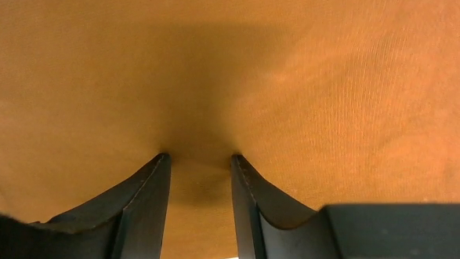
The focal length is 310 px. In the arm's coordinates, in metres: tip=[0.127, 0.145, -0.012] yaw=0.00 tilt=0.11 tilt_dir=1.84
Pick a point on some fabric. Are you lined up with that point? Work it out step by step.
Fabric: at (209, 36)
Where the gripper would land: (195, 158)
Offset right in the image ≈ 0.007 m
Offset up in the image ≈ 0.062 m
Image right, in the arm's axes = (cos(yaw), sin(yaw)) = (cos(0.00), sin(0.00)) = (1.000, 0.000)
Image up, in the arm's axes = (-sin(yaw), cos(yaw)) = (0.000, 1.000)
Move = offset right × image right + offset up × image up = 0.007 × (1.000, 0.000) + 0.062 × (0.000, 1.000) = (0.007, 0.062) m
New position = tip + move = (0.127, 0.145) + (0.007, 0.062) = (0.134, 0.207) m
Distance to move = √(0.007² + 0.062²) = 0.062 m
Lined up (within 0.02 m)? 0.062 ≥ 0.02, so no
